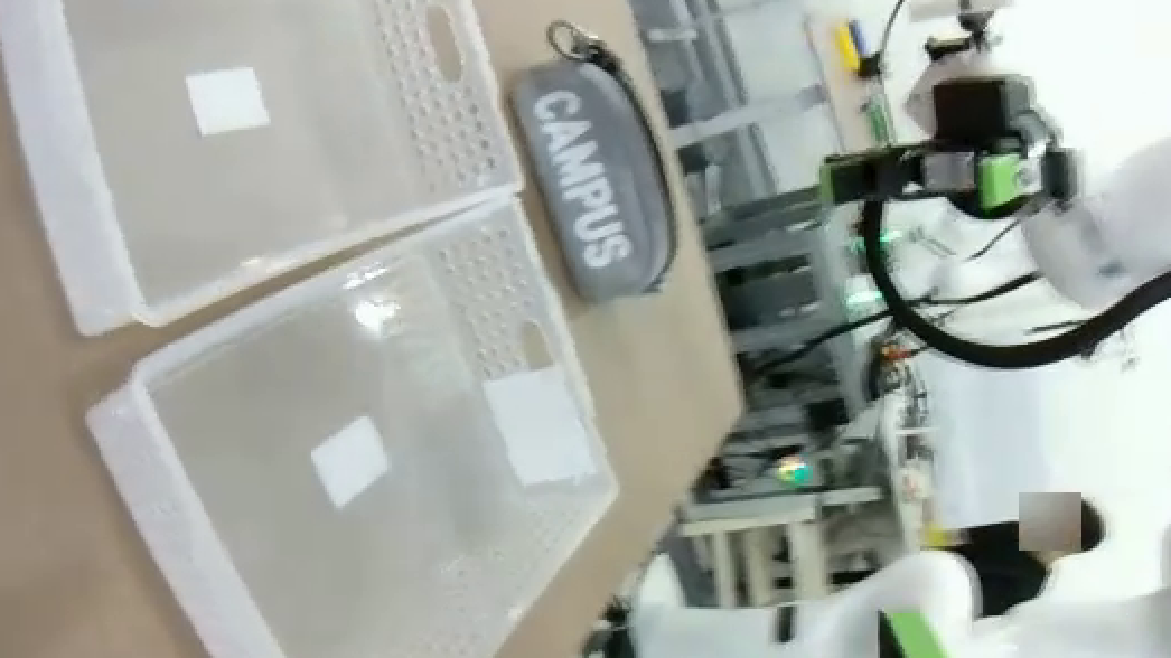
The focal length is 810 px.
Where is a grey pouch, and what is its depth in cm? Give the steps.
Location: (585, 126)
Opposite edges: (537, 180), (653, 139)
Span in pixels = √((653 - 537)² + (180 - 139)²) = 123 px
Actual span ≈ 10.1 cm
Depth = focal length × actual span / span in pixels = 810 × 10.1 / 123 = 66.5 cm
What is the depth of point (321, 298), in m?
0.43
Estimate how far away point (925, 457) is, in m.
2.46
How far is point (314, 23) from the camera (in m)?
0.43
